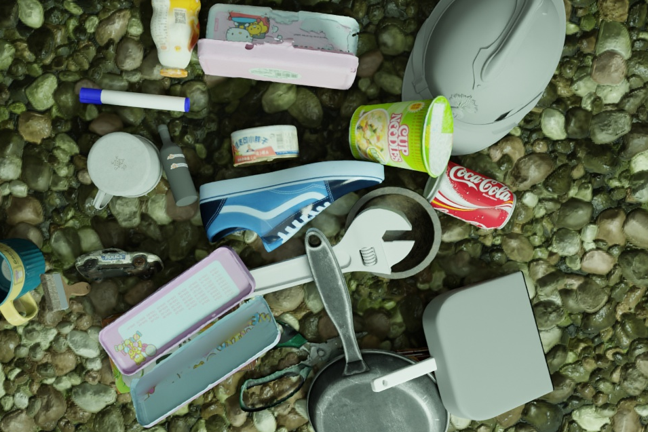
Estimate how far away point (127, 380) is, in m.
0.808
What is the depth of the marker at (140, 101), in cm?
82.4
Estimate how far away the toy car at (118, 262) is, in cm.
82.4
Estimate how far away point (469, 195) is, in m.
0.776
